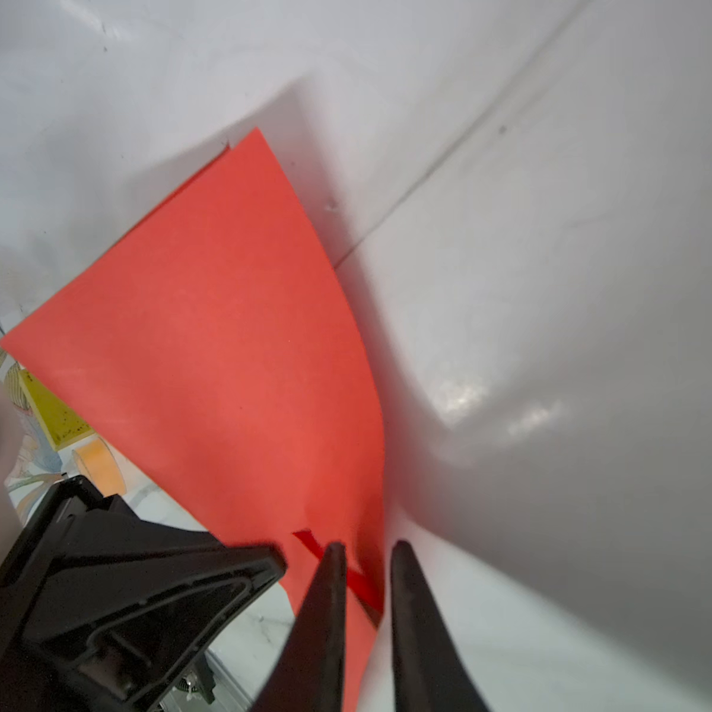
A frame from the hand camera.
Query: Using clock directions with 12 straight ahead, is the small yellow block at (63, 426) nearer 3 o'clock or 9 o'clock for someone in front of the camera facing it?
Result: 3 o'clock
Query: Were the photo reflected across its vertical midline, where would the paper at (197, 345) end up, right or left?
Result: Right
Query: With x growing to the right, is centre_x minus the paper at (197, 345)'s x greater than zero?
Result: Yes
